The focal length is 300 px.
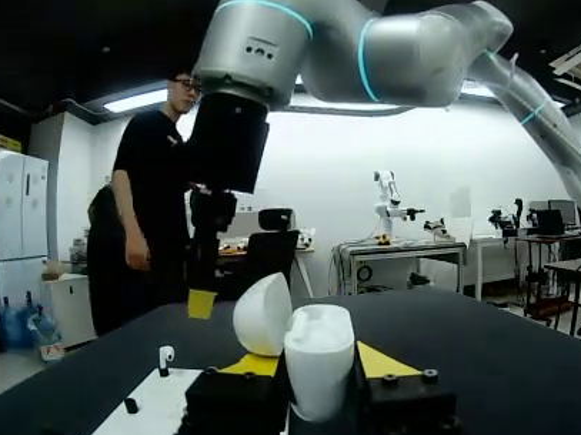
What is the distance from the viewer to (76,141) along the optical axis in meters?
3.076

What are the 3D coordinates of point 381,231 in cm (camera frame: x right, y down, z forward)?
(92.9, 14.3, 297.4)

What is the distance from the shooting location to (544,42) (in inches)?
93.67

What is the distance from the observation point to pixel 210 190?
23.1 centimetres

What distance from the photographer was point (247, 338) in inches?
4.09

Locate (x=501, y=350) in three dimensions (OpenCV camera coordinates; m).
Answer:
(0.252, 0.161, 0.272)

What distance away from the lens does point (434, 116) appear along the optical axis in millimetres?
3073

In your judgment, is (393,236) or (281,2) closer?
(281,2)

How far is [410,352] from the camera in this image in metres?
0.324

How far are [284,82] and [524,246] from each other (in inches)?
150.25

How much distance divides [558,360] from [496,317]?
18.6 cm

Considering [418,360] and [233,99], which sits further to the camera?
[418,360]

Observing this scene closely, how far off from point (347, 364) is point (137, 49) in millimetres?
3909

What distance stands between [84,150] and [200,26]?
213.7cm

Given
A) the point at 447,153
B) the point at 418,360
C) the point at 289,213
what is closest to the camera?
the point at 418,360

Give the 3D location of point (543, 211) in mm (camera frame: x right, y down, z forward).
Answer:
(2254, -85, 2010)

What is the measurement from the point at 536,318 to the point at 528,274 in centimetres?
43.1

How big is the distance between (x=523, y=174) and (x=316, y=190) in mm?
2629

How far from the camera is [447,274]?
2737 millimetres

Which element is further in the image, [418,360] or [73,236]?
[73,236]

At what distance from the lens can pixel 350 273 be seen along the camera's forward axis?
2.356 metres

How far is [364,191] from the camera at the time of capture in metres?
3.047

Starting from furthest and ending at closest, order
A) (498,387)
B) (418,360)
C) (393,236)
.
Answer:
(393,236) > (418,360) > (498,387)
